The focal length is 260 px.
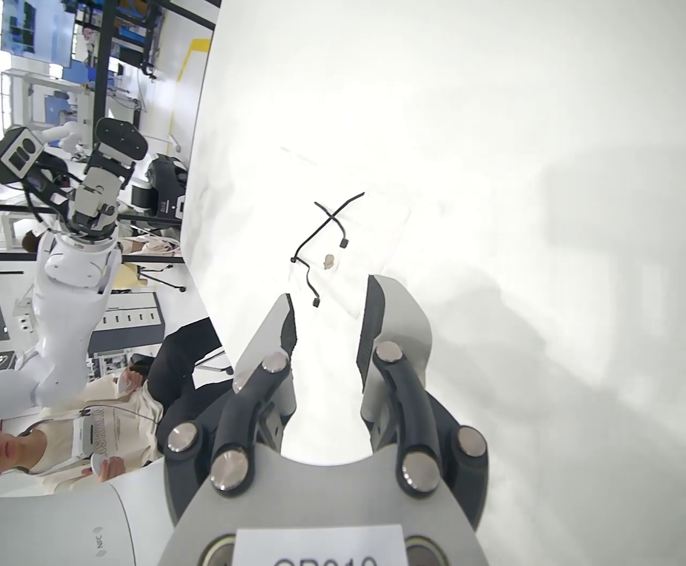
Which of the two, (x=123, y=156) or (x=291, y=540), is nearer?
(x=291, y=540)

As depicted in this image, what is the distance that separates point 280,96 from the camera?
24.3cm

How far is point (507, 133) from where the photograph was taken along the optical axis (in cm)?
11.5

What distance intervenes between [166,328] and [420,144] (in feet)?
10.47

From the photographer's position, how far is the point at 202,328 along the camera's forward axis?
3.332 feet

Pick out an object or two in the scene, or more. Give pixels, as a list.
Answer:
- clear plastic sheet [386, 236]

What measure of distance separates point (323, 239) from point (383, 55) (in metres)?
0.14

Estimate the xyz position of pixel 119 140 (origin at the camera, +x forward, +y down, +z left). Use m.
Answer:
(0.302, -0.192, 0.272)

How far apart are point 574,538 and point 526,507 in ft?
0.07

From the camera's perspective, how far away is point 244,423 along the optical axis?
6.5cm

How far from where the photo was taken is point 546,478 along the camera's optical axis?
11.4 centimetres

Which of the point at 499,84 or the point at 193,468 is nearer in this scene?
the point at 193,468

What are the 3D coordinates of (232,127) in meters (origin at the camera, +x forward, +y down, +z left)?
(0.320, -0.213, 0.133)

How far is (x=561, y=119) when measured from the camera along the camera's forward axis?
0.10 metres

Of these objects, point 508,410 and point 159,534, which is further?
point 159,534

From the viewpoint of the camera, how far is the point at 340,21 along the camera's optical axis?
0.595ft

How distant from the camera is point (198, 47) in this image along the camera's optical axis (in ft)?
6.18

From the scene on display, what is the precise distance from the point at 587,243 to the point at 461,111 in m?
0.09
